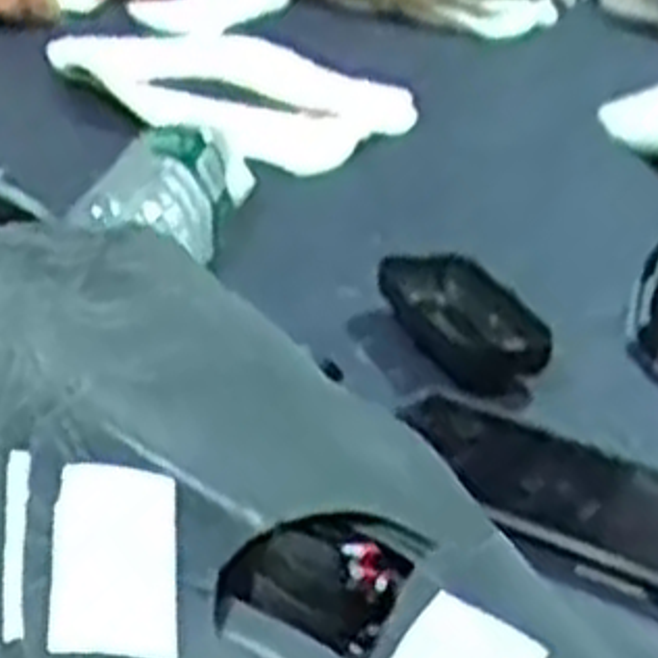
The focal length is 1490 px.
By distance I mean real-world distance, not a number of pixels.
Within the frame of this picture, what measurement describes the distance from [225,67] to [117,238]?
24.27 inches

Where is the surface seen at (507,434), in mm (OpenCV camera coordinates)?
(72, 43, 614)

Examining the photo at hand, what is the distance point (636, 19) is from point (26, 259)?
906mm

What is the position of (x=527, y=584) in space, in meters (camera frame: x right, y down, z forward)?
(0.054, 0.070, 0.411)

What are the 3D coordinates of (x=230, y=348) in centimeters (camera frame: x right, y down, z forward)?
(-3.1, 0.6, 46.6)

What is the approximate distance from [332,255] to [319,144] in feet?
0.627

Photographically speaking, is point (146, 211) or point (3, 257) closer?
point (3, 257)

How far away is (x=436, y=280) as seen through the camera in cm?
75.9

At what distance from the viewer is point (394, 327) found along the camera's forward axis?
2.326ft

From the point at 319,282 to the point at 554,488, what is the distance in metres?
0.237

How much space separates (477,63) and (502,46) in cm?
10.2

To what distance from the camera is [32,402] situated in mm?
392

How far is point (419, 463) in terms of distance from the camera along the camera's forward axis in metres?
0.443

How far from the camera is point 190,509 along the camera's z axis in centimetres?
38.8

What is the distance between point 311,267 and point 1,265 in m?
0.329

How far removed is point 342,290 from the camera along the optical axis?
30.82 inches

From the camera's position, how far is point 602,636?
0.414 m

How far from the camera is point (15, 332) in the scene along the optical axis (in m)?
0.445

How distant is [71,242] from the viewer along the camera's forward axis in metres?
0.505
